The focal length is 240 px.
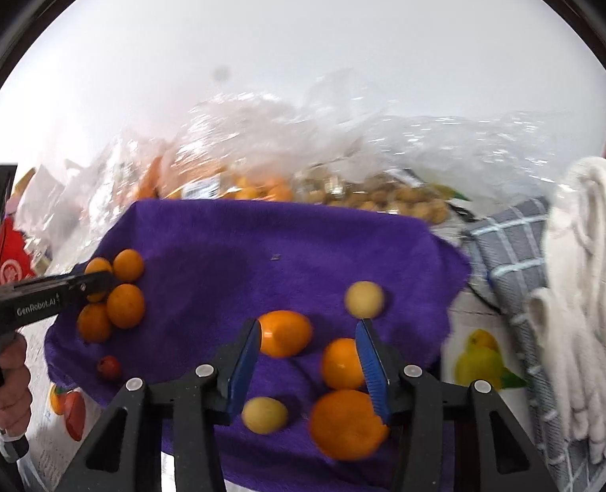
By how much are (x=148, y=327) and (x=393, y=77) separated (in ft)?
1.181

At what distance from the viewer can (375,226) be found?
0.197 meters

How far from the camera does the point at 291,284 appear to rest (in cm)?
19.4

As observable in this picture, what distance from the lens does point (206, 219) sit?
0.233m

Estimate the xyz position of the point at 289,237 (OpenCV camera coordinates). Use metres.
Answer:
(-0.012, -0.008, 0.220)

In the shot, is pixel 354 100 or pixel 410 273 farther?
pixel 354 100

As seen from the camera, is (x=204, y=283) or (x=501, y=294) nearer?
(x=501, y=294)

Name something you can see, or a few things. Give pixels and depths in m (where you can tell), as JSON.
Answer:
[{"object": "grey checked cloth", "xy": [510, 246], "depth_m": 0.158}, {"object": "white towel", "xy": [581, 270]}]

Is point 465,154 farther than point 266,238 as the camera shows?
No

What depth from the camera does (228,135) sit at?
0.255 m

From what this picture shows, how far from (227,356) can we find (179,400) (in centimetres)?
2.7

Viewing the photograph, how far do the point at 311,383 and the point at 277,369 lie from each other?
0.025 metres

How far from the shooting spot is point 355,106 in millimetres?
203

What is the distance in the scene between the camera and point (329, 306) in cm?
17.8

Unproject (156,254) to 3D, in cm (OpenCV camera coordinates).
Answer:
(-15.8, 0.7, 23.0)

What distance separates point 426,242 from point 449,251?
1.34 inches

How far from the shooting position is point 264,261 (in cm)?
21.1

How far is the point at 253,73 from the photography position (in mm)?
248
